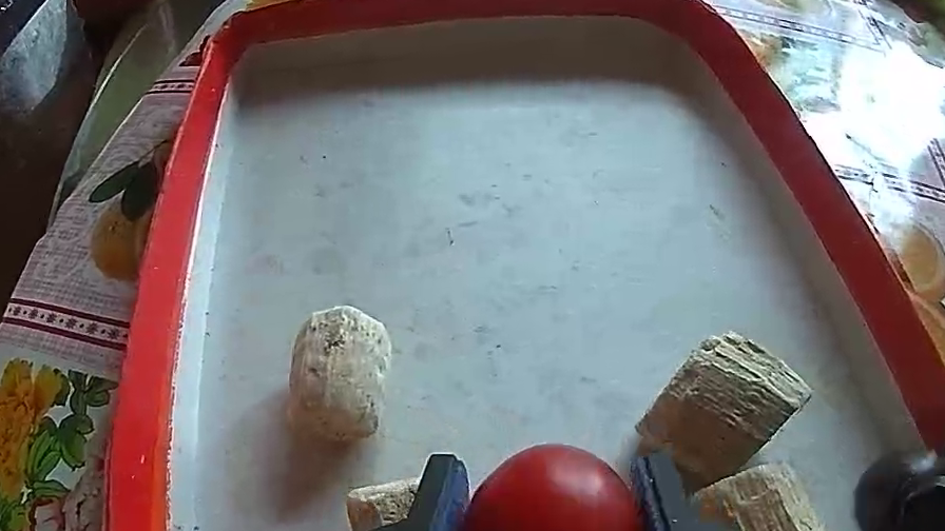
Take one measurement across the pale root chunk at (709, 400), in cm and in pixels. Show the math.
Physical size ≈ 2.7 cm
Endpoints: (678, 369), (759, 449)
Size in the image = √((759 − 678)² + (449 − 369)²) = 114 px
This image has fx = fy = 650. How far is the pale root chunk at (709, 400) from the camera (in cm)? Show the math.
Distance = focal length × physical size / size in the image = 650 × 2.7 / 114 = 15.4 cm
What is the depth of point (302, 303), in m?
0.180
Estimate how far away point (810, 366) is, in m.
0.185
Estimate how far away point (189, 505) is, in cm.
14.0
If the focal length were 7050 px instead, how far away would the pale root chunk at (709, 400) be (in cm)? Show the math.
Distance = focal length × physical size / size in the image = 7050 × 2.7 / 114 = 167.0 cm
